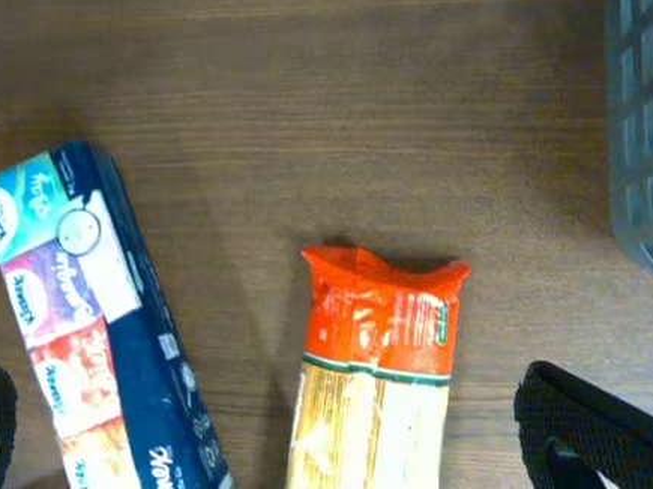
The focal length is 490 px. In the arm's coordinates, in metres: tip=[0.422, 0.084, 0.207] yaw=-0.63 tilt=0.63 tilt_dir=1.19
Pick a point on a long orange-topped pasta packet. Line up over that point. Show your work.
Long orange-topped pasta packet: at (380, 338)
Where the gripper would land: (334, 328)
Gap right in the image ≈ 0.025 m
Gap up in the image ≈ -0.004 m
Image right, in the arm's axes = (cos(yaw), sin(yaw)) = (cos(-0.63), sin(-0.63)) = (0.808, -0.589)
Image up, in the arm's axes = (-sin(yaw), cos(yaw)) = (0.589, 0.808)
Move = gap right × image right + gap up × image up = 0.025 × (0.808, -0.589) + (-0.004) × (0.589, 0.808) = (0.018, -0.018) m
Goal = tip + move = (0.422, 0.084) + (0.018, -0.018) = (0.440, 0.066) m
Distance to move = √(0.018² + (-0.018)²) = 0.025 m
Lined up before the move (within 0.02 m)? 0.025 ≥ 0.02, so no
